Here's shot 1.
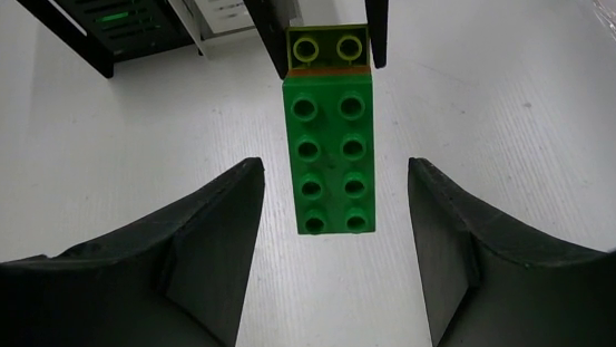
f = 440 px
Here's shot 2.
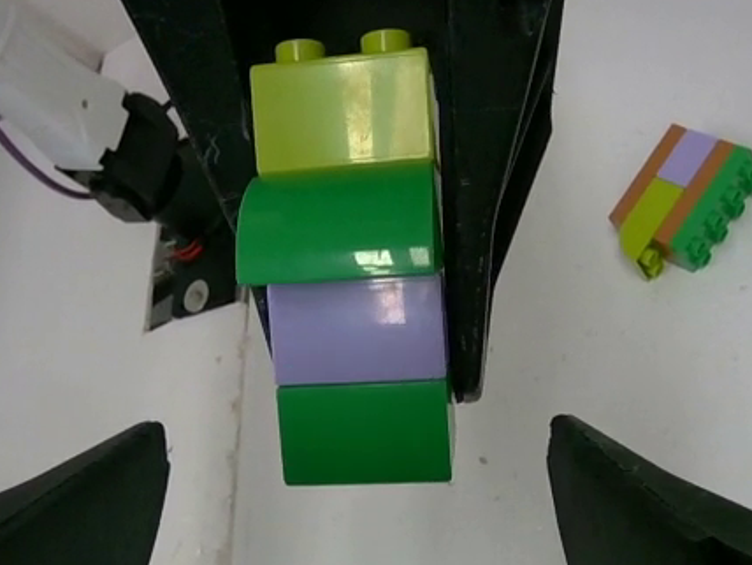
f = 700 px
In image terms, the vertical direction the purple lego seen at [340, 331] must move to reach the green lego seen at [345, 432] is down.
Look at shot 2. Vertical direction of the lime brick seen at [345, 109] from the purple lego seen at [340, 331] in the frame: up
